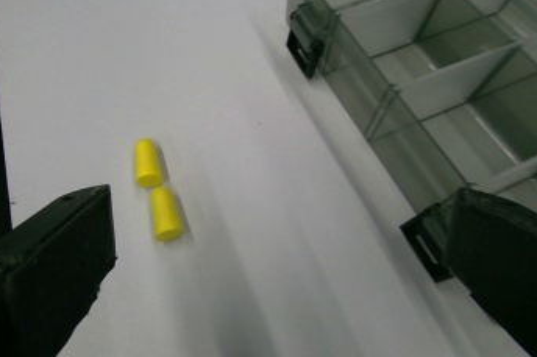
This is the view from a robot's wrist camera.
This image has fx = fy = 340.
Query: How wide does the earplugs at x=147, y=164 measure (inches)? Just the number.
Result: 0.5
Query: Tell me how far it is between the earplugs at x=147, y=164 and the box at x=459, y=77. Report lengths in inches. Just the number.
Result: 5.8
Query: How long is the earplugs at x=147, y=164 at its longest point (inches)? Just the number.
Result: 1.0
